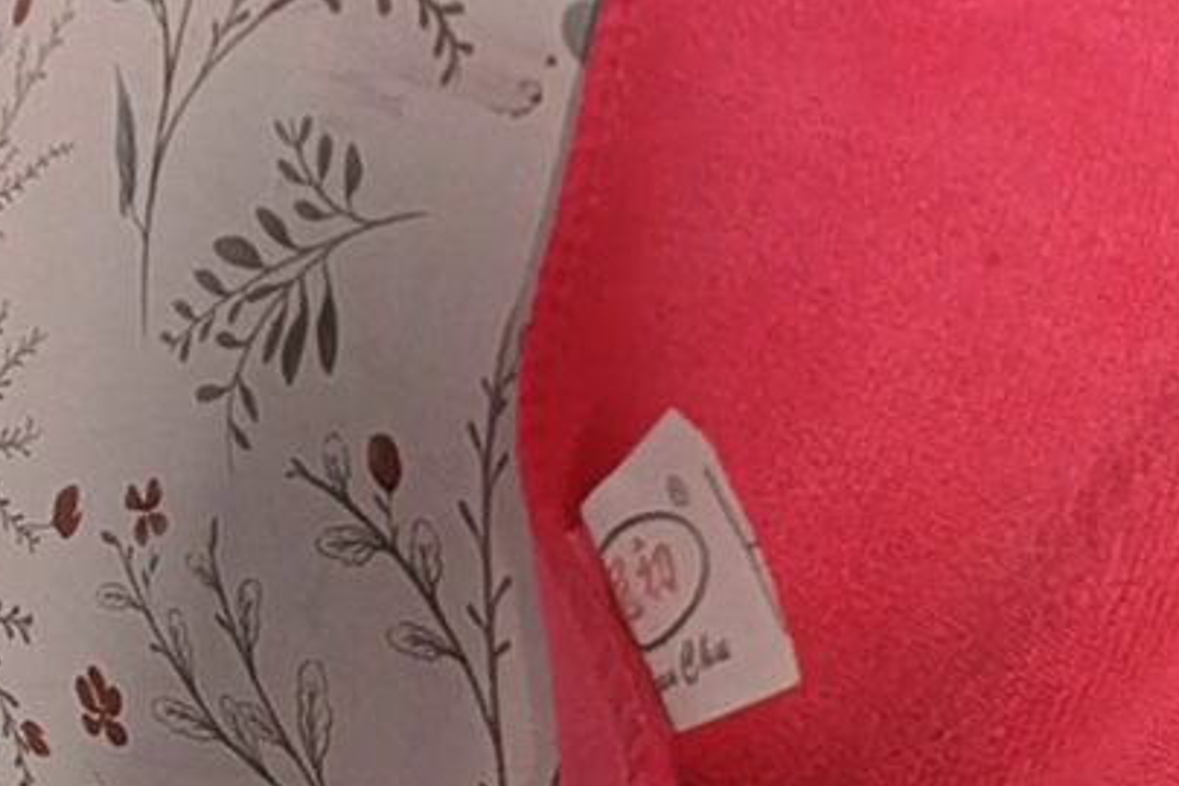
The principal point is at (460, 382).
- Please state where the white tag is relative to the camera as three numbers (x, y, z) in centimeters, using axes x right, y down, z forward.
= [2.6, 2.3, 10.9]
